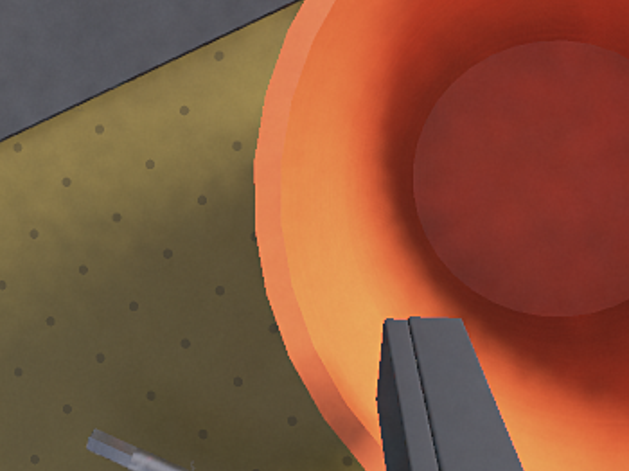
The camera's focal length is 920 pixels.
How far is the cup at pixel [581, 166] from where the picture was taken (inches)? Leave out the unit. 7.2
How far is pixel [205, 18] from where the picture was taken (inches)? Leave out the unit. 7.6
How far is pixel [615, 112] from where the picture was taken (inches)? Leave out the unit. 7.2
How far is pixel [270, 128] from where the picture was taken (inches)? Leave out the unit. 4.0
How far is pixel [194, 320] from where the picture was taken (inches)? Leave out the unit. 7.9
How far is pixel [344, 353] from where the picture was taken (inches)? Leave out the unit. 4.4
